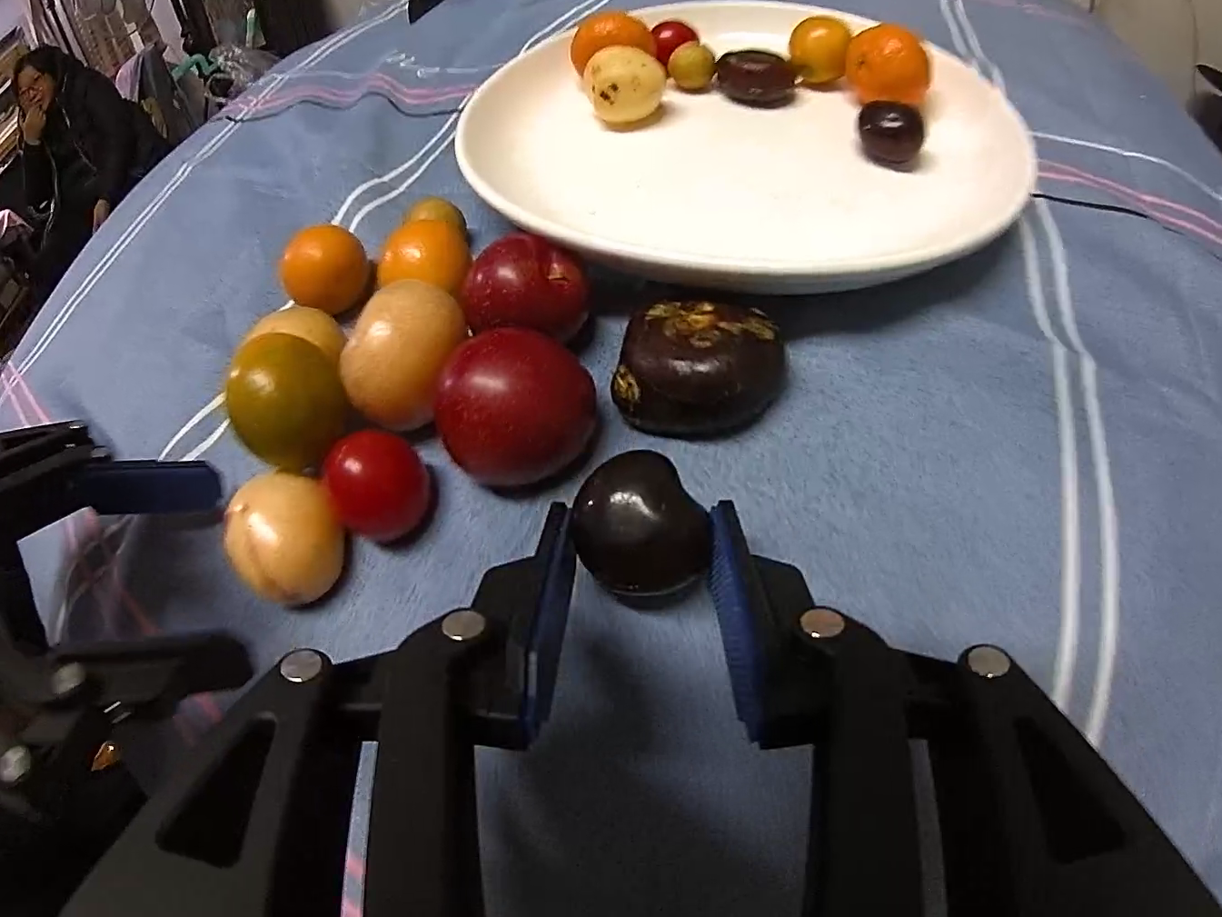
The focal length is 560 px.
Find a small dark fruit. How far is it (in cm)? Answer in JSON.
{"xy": [641, 525], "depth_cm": 10.9}
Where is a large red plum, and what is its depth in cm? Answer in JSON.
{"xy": [514, 405], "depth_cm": 12.7}
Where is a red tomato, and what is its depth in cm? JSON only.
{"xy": [376, 484], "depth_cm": 13.0}
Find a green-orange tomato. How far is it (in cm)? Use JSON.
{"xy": [285, 398], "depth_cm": 12.6}
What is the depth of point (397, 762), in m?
0.05
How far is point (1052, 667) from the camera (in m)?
0.10
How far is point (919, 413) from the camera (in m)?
0.15
